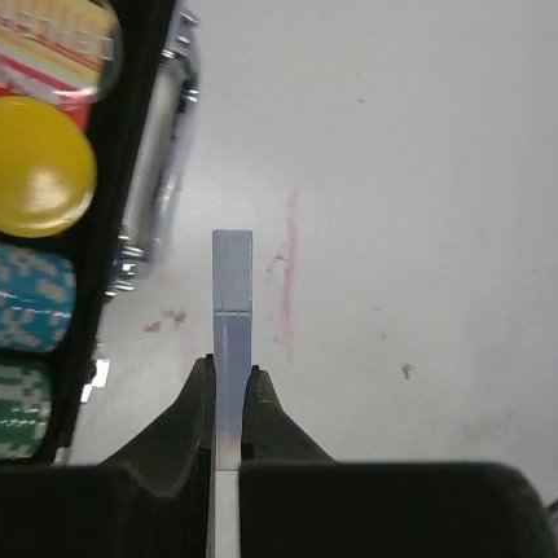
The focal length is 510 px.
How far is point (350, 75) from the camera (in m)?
0.327
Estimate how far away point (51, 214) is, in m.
0.191
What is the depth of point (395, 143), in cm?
36.7
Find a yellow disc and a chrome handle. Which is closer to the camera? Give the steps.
Yellow disc: at (22, 158), depth ≈ 18.2 cm
Chrome handle: at (152, 200), depth ≈ 24.9 cm
Depths: 18.2 < 24.9
Closer to the camera: yellow disc
